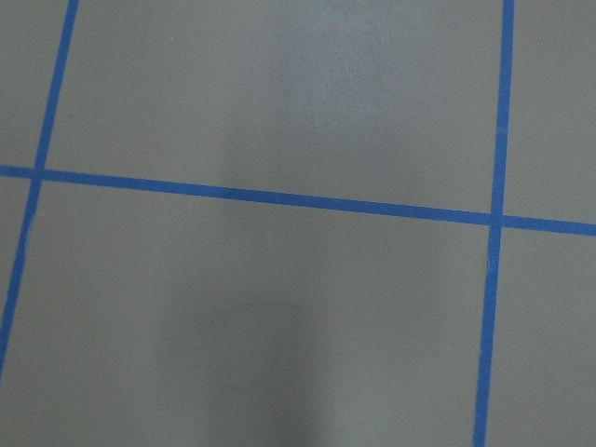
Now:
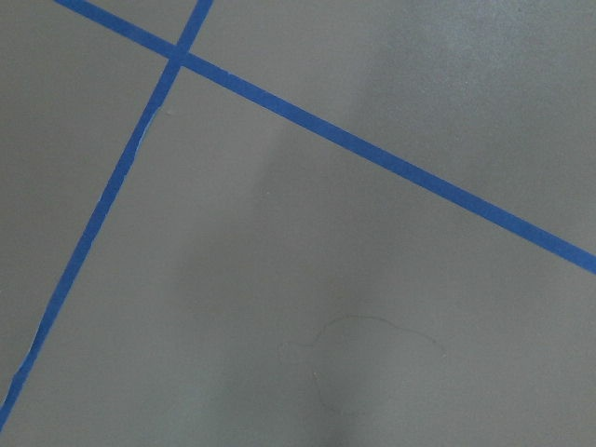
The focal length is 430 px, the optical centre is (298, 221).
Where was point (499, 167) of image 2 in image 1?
[276, 146]
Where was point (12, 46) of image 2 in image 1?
out of view
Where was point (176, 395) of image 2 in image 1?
[82, 406]
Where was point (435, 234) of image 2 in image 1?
[247, 208]
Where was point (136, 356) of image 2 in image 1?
[40, 385]
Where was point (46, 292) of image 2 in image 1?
out of view
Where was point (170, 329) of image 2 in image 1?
[63, 352]
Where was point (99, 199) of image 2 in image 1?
out of view
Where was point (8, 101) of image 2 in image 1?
out of view
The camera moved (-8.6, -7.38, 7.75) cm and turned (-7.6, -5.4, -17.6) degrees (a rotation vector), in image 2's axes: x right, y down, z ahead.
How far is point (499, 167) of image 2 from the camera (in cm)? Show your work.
Match in image 1: (276, 146)
Lens distortion: small
Corrected for the turn = (276, 146) rotated by (7.6, 5.4, 17.6) degrees = (349, 89)
Parallax in x = 349 - 499 = -150 px
Pixels from centre = 349 - 298 = 51 px
Depth = (focal length * move right - pixels from centre * move ahead) / parallax = (430 * (-8.6) - 51 * 7.75) / (-150) = (-3698 - 395.25) / (-150) = -4093.25 / (-150) = 27.3 cm
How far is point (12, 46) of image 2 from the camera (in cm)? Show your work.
Match in image 1: out of view, so can't triangulate
Depth ~ 30.5 cm
